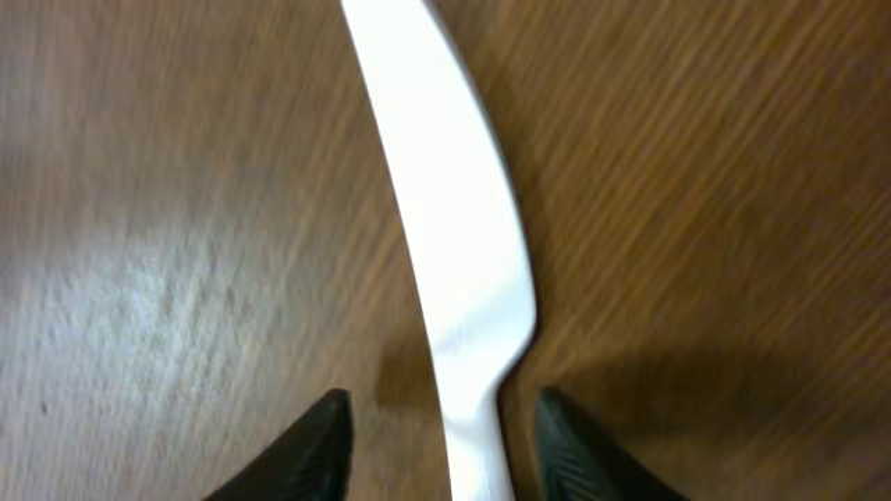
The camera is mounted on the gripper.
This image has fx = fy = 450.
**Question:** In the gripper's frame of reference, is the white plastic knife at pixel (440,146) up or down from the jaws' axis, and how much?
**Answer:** up 5.3 cm

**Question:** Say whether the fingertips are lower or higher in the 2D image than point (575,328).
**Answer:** lower

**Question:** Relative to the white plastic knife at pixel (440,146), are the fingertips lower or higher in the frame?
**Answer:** lower

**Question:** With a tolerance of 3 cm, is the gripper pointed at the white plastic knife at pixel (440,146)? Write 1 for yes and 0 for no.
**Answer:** 0

